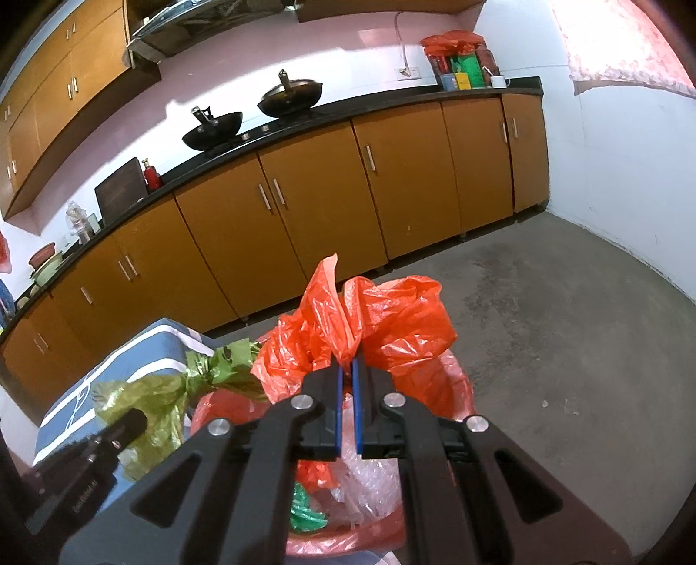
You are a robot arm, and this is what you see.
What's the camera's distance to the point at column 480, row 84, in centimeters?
Approximately 111.7 centimeters.
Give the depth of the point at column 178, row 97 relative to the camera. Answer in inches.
It's about 41.1 inches away.
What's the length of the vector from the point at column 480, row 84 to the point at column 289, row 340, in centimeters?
Just about 177.3 centimeters.
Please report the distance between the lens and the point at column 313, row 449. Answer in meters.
0.064 meters or so.
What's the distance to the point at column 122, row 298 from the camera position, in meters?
Estimated at 0.983 meters.
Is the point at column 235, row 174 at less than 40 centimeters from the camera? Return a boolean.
false
